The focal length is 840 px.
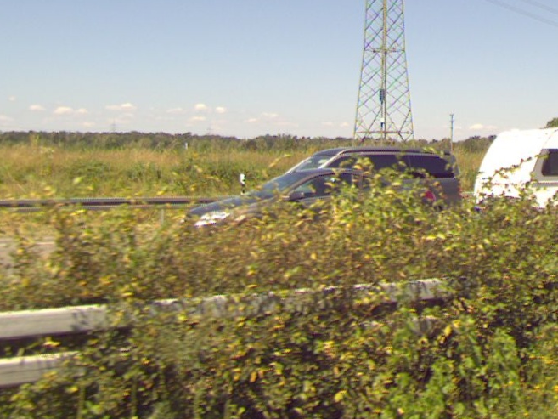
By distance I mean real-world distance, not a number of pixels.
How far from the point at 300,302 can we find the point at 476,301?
94 cm

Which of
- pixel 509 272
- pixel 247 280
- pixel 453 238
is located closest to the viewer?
pixel 247 280

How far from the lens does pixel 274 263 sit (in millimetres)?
4200

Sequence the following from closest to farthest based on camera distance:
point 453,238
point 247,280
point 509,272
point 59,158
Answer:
point 247,280
point 509,272
point 453,238
point 59,158

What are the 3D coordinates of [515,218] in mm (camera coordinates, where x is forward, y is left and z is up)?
(4943, -1434, -59)

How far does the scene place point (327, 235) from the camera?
167 inches

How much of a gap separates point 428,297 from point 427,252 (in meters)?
0.49

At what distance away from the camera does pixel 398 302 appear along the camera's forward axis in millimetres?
3972

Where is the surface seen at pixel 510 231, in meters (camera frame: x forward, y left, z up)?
(4.50, -1.28, -0.12)

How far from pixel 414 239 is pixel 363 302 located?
2.54ft

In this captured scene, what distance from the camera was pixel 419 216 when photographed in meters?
4.97

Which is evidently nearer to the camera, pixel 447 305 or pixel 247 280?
pixel 247 280

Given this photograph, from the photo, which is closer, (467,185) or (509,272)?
(509,272)

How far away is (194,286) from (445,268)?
135 centimetres

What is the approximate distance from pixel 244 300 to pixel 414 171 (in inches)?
51.0

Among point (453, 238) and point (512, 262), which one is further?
point (453, 238)

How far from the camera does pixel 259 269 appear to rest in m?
4.30

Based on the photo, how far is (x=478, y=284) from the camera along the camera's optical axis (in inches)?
166

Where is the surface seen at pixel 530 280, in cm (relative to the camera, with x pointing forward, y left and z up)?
(449, -139, -38)

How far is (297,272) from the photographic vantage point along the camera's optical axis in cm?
387

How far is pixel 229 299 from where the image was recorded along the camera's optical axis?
4015 mm

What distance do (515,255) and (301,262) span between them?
121 centimetres

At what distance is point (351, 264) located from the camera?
4.54 meters
